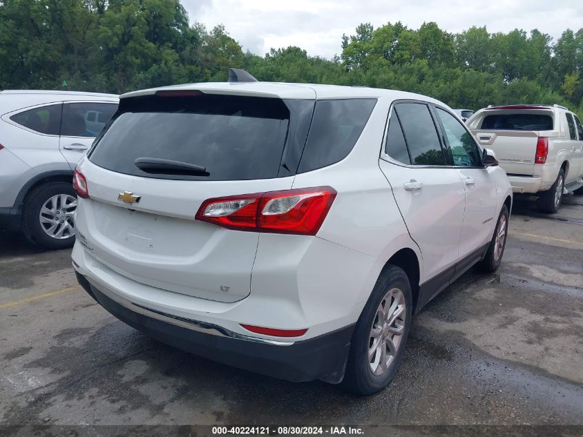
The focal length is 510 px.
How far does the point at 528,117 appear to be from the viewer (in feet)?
30.5

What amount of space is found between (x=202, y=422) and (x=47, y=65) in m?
44.4

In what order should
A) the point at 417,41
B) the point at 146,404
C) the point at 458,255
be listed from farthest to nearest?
the point at 417,41 > the point at 458,255 > the point at 146,404

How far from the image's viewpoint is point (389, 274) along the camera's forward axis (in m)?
2.92

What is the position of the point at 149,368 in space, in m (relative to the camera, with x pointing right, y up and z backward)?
(-0.90, -0.96, -3.24)

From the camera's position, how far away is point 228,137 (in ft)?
8.52

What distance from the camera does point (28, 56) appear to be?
3905cm

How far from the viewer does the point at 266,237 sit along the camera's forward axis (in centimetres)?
233

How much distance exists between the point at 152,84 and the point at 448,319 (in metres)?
40.0

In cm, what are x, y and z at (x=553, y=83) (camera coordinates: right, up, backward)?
(3571, 1835, -6940)

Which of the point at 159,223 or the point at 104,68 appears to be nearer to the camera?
the point at 159,223

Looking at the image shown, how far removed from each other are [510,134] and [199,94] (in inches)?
284

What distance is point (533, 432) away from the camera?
8.88ft

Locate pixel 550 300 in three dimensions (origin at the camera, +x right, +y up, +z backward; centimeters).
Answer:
(240, -76, -474)

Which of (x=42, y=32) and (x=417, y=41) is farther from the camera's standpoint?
(x=417, y=41)

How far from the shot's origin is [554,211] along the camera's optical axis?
9238 mm

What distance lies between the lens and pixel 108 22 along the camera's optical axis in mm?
40771

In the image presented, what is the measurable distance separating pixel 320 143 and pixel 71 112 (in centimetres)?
465

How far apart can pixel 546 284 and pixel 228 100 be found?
13.4ft

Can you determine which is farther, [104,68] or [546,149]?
[104,68]

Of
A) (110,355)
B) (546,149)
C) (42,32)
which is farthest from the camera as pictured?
(42,32)

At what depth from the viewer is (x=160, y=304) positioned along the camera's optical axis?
8.41 ft

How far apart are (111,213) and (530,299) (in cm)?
382
